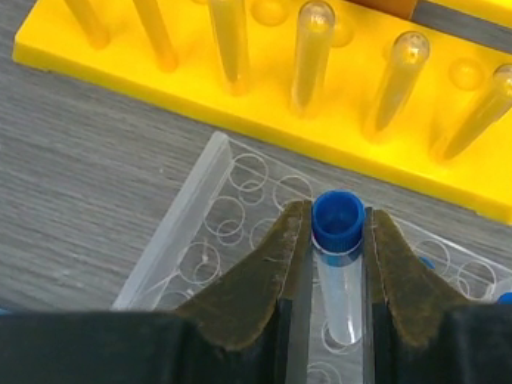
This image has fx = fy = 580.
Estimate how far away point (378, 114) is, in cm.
22.4
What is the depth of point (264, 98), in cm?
25.0
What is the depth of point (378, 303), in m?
0.086
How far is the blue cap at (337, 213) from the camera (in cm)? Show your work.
Real size ≈ 1.5 cm
Edge pixels: (337, 191), (337, 251)
Size in pixels = 251 - 191 = 60 px
Distance = focal length · real size / size in pixels = 580 · 1.5 / 60 = 14.5 cm
